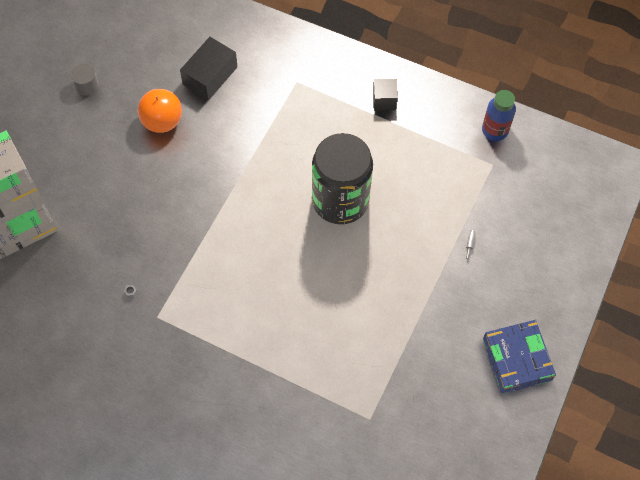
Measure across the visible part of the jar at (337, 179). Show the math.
Actual span ≈ 8.3 cm
Opposite edges: (312, 179), (371, 179)
Span in the image = 371 - 312 = 59 px
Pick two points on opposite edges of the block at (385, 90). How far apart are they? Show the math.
Actual span ≈ 4.8 cm
Opposite edges: (385, 79), (385, 110)
Span in the image = 110 - 79 = 31 px
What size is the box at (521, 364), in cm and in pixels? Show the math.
Actual span ≈ 8.8 cm
Opposite edges: (509, 326), (529, 386)
Span in the image = √((529 - 509)² + (386 - 326)²) = 63 px
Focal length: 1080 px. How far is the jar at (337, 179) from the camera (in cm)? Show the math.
Distance = focal length · actual span / span in the image = 1080 · 8.3 / 59 = 151.9 cm
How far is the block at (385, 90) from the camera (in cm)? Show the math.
Distance = focal length · actual span / span in the image = 1080 · 4.8 / 31 = 167.2 cm
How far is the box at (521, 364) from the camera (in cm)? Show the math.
Distance = focal length · actual span / span in the image = 1080 · 8.8 / 63 = 150.9 cm
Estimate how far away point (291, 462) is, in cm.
146.4
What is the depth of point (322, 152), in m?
1.511
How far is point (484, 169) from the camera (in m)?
1.655
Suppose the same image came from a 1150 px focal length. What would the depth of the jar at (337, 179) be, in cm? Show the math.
Distance = focal length · actual span / span in the image = 1150 · 8.3 / 59 = 161.8 cm
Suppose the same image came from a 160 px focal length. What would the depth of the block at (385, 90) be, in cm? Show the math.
Distance = focal length · actual span / span in the image = 160 · 4.8 / 31 = 24.8 cm
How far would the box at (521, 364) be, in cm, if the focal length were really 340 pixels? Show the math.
Distance = focal length · actual span / span in the image = 340 · 8.8 / 63 = 47.5 cm
